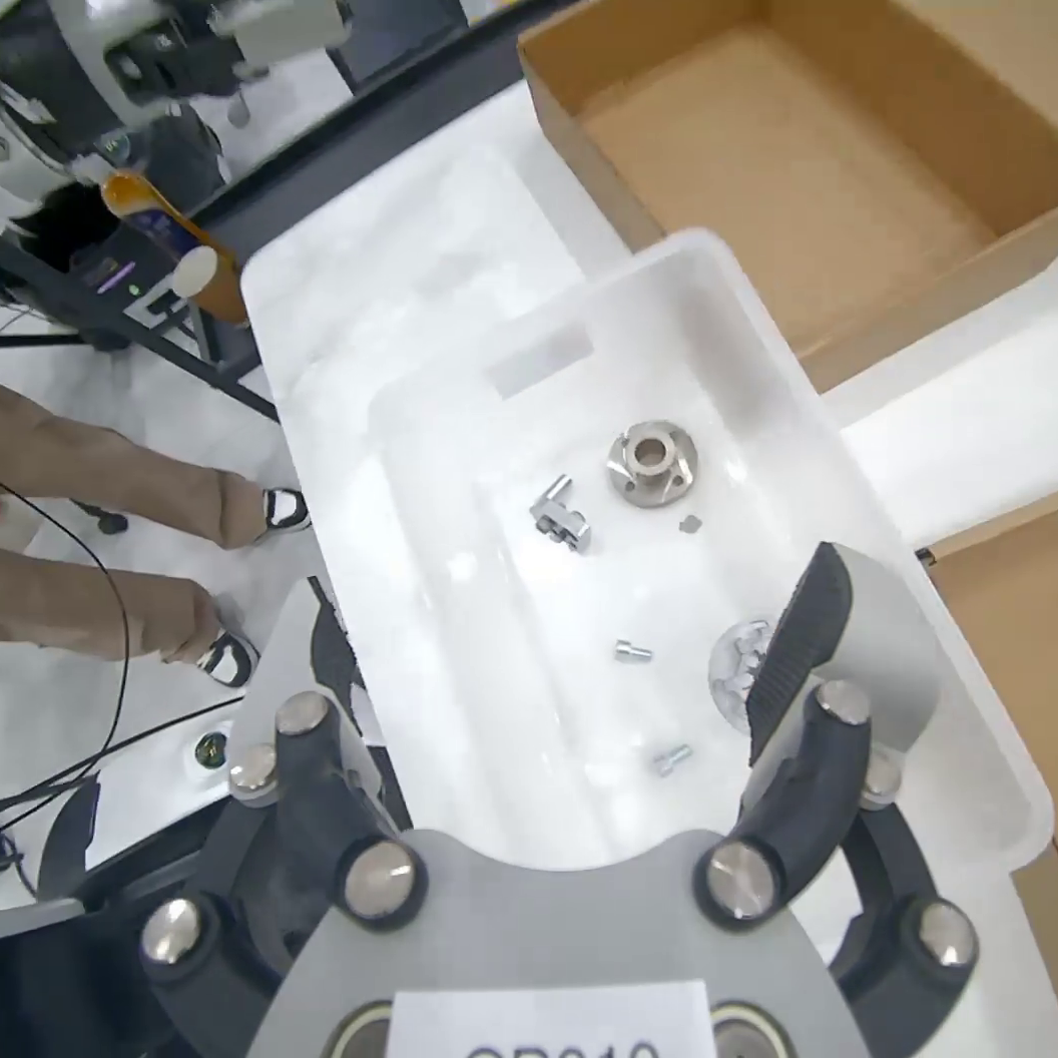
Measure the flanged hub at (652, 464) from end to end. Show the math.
Actual span ≈ 5.7 cm
Edges: (609, 473), (696, 456)
Span in the image = √((696 - 609)² + (473 - 456)²) = 89 px
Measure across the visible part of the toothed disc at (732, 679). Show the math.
Actual span ≈ 5.7 cm
Edges: (723, 718), (747, 621)
Span in the image = √((747 - 723)² + (718 - 621)²) = 100 px
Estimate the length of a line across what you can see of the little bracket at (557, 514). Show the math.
Actual span ≈ 4.4 cm
Edges: (548, 488), (571, 549)
Span in the image = √((571 - 548)² + (549 - 488)²) = 65 px
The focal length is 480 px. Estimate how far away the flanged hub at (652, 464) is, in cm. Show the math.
Depth = focal length · actual span / span in the image = 480 · 5.7 / 89 = 30.7 cm
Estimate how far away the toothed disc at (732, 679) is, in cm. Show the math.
Depth = focal length · actual span / span in the image = 480 · 5.7 / 100 = 27.4 cm
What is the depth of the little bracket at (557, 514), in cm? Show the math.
Depth = focal length · actual span / span in the image = 480 · 4.4 / 65 = 32.5 cm
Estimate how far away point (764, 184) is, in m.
0.34
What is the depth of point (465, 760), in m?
0.30
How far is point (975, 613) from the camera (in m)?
0.25
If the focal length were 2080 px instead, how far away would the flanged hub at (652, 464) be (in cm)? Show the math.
Depth = focal length · actual span / span in the image = 2080 · 5.7 / 89 = 133.2 cm
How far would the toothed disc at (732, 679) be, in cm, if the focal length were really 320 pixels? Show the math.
Depth = focal length · actual span / span in the image = 320 · 5.7 / 100 = 18.2 cm
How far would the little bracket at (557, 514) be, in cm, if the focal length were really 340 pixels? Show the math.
Depth = focal length · actual span / span in the image = 340 · 4.4 / 65 = 23.0 cm
